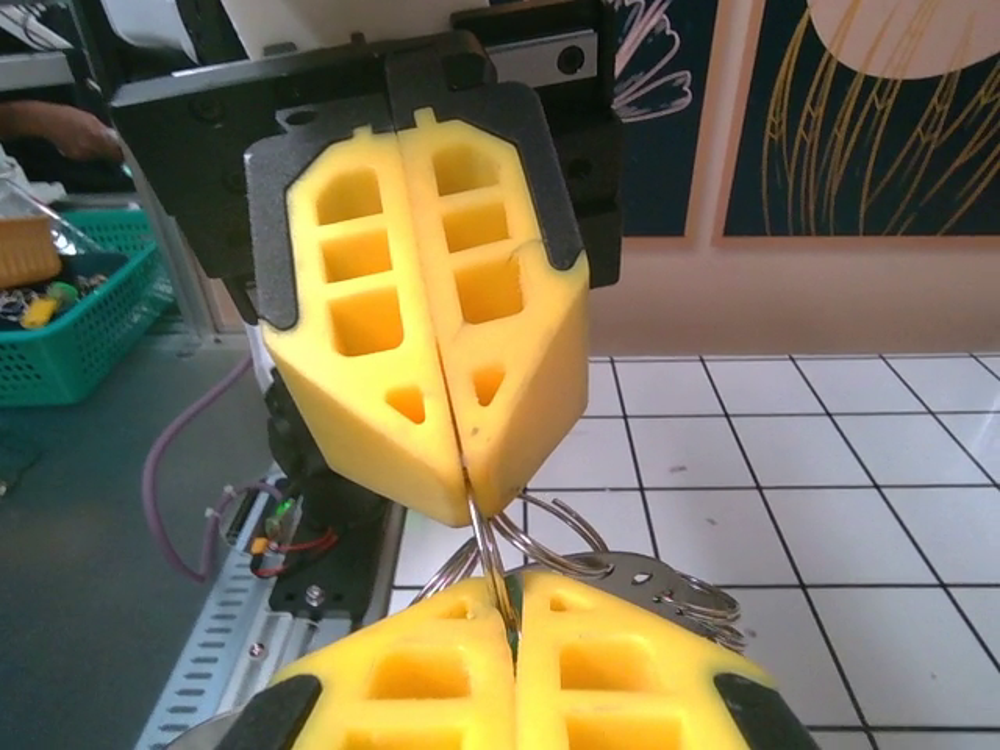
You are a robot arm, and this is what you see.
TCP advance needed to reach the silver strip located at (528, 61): 3 inches
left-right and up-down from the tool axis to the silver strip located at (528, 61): Right: 0 inches and up: 3 inches
